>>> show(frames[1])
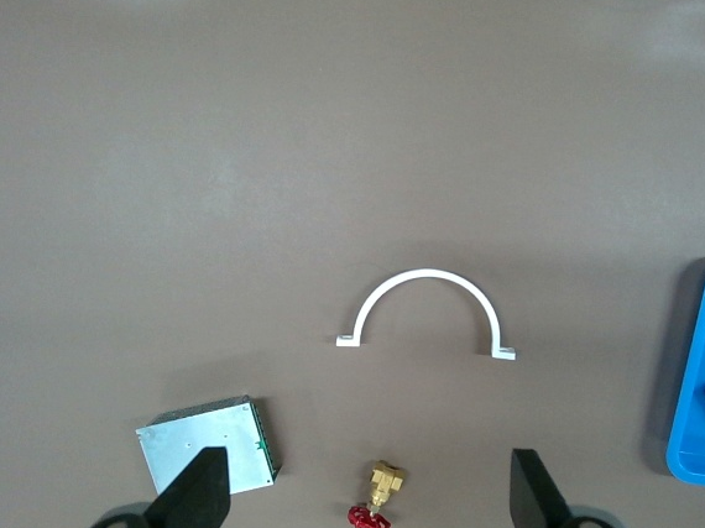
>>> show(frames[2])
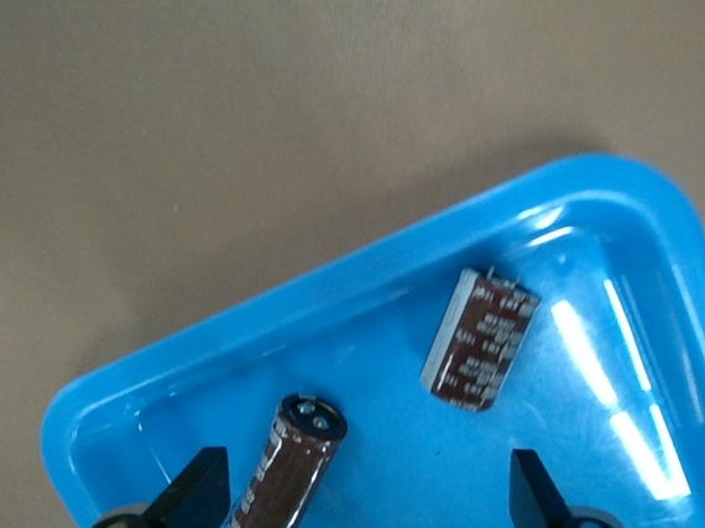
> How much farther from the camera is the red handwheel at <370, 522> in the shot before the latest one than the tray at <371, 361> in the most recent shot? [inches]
13.6 inches
